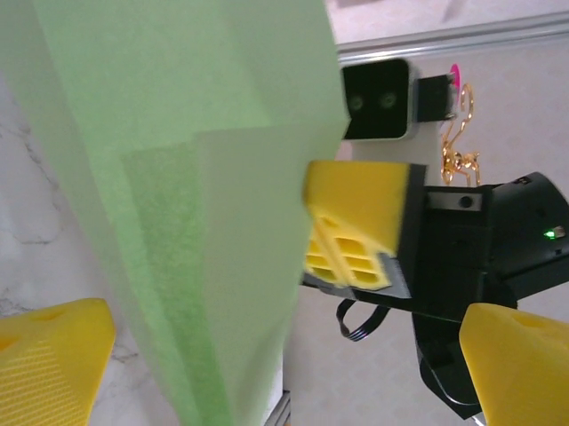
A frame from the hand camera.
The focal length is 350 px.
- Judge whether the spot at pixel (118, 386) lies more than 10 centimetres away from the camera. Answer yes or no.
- yes
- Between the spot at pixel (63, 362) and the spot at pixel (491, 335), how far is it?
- 9.7 centimetres
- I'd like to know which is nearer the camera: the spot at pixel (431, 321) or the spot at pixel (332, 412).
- the spot at pixel (431, 321)
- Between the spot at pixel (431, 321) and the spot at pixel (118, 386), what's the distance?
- 22.8 centimetres
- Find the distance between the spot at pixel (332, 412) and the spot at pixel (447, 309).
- 67.2 centimetres
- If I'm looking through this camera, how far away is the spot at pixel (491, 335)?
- 8.1 centimetres
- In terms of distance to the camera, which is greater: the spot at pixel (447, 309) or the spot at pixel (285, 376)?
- the spot at pixel (285, 376)
